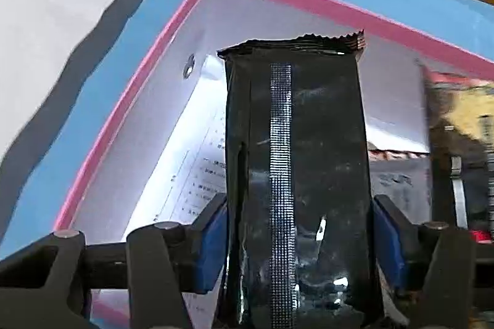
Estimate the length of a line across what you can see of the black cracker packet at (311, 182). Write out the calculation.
Physical span ≈ 4.5 cm
Opposite edges: (227, 187), (369, 180)
Span in the image = √((369 − 227)² + (187 − 180)²) = 142 px
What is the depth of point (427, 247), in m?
0.10
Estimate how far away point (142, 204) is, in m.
0.28
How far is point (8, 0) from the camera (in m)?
0.37
